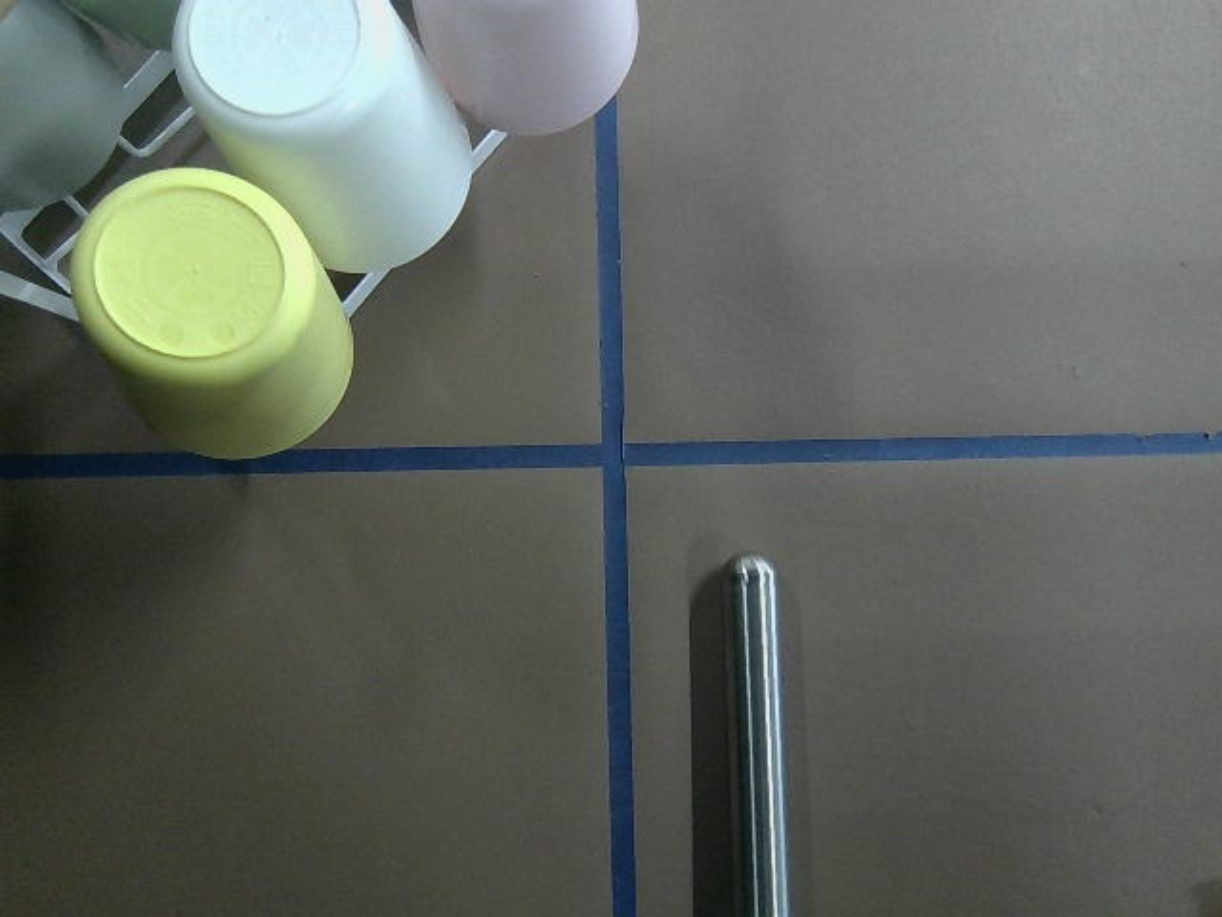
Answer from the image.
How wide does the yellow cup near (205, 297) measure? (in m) It measures about 0.057 m.
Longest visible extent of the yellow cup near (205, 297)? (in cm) Maybe 9.1 cm.
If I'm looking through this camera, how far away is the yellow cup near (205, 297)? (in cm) Estimated at 22.1 cm.
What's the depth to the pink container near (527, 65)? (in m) The pink container near (527, 65) sits about 0.272 m away.
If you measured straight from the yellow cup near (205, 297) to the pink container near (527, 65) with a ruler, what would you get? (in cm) Somewhere around 12.1 cm.
